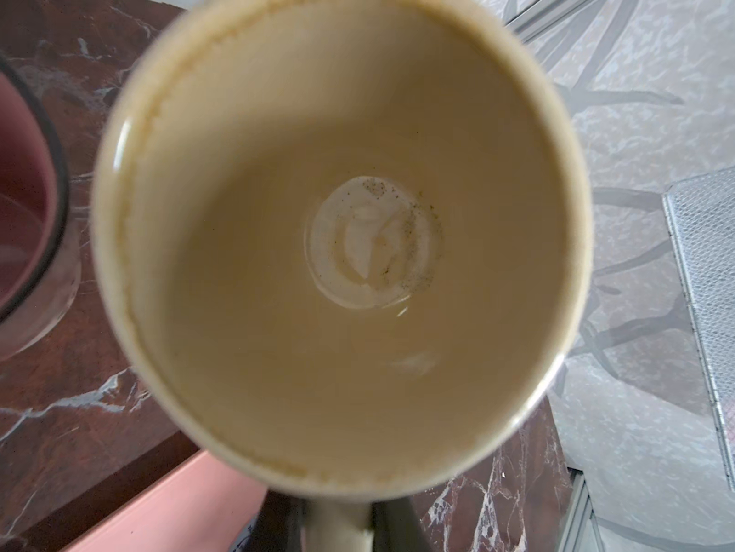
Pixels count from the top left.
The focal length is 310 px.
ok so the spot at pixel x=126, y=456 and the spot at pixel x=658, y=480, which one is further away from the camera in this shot The spot at pixel x=658, y=480
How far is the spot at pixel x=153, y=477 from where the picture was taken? About 16.9 centimeters
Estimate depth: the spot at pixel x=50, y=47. About 16.2 centimeters
